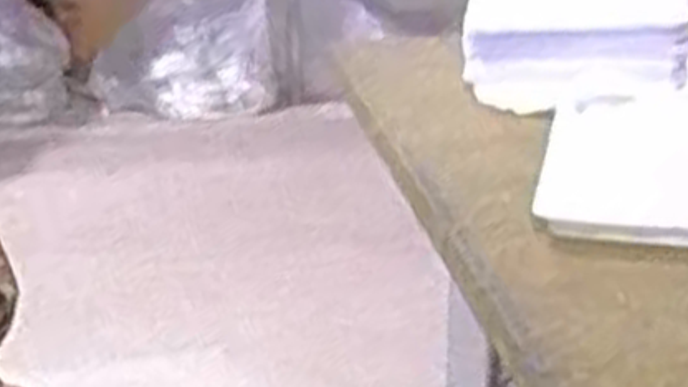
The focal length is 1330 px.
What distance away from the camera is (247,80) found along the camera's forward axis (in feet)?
9.525

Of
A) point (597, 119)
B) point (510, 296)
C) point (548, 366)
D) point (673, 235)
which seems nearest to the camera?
point (548, 366)

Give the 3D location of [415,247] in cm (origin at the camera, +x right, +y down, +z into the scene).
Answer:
(13.7, 10.3, 253.5)

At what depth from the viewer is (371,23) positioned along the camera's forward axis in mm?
2920

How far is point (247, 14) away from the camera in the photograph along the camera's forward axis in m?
2.935

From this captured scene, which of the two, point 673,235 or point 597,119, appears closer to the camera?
point 673,235

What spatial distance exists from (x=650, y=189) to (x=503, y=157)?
0.173 ft

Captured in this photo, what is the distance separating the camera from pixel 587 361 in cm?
34.4

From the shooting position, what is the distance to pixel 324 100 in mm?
2860

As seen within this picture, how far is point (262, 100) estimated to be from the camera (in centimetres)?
289.3

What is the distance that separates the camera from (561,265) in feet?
1.320

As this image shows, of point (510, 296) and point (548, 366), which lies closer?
point (548, 366)

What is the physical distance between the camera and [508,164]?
0.460 meters

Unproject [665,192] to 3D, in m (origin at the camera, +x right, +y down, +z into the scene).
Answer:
(0.110, 0.000, 0.449)

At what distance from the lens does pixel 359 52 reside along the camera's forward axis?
2892 millimetres

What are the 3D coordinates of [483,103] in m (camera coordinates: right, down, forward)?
(0.058, -0.037, 0.549)

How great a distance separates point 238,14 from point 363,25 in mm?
272

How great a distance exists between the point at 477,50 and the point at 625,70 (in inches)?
2.51

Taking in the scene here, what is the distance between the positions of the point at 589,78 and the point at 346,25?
96.08 inches

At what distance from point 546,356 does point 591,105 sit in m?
0.200

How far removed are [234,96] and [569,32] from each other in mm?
2369

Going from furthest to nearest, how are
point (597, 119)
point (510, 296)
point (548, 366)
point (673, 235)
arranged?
point (597, 119) → point (673, 235) → point (510, 296) → point (548, 366)
